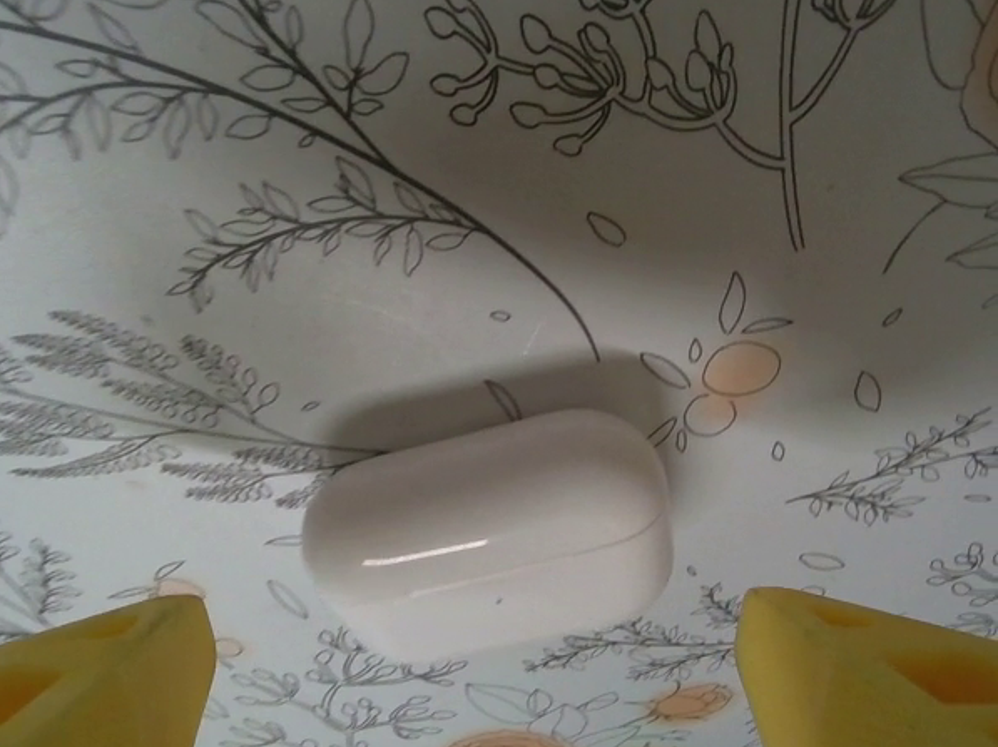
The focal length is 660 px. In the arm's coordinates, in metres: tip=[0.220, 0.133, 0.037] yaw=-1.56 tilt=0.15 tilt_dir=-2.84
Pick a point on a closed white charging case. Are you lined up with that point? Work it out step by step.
Closed white charging case: at (488, 533)
Spot straight below the gripper: (472, 570)
Offset right in the picture ≈ 0.002 m
Offset up in the picture ≈ 0.007 m
Picture right, in the arm's axes = (cos(yaw), sin(yaw)) = (cos(-1.56), sin(-1.56)) = (0.011, -1.000)
Picture up, in the arm's axes = (-sin(yaw), cos(yaw)) = (1.000, 0.011)
Move = offset right × picture right + offset up × picture up = 0.002 × (0.011, -1.000) + 0.007 × (1.000, 0.011) = (0.007, -0.002) m
Target = tip + move = (0.220, 0.133) + (0.007, -0.002) = (0.227, 0.131) m
Distance to move = √(0.007² + (-0.002)²) = 0.007 m
Lined up (within 0.02 m)? 0.007 < 0.02, so yes
